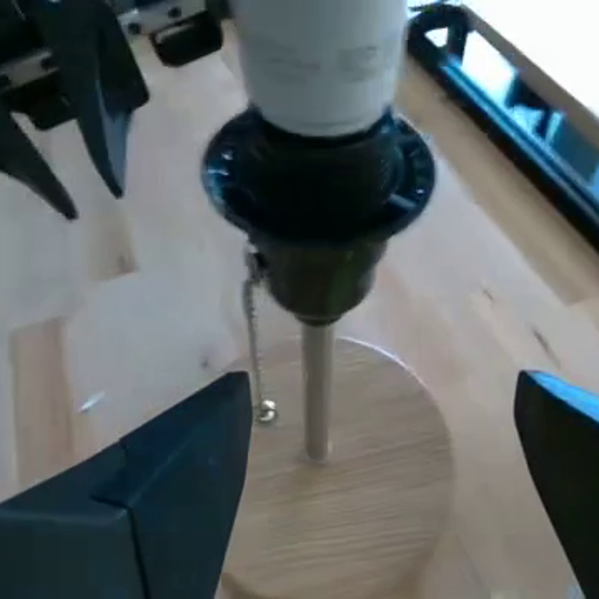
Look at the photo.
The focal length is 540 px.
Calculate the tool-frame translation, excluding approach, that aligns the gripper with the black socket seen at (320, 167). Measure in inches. left: 0.6 inches, up: 1.7 inches
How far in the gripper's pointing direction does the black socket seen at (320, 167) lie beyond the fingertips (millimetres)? 19 millimetres
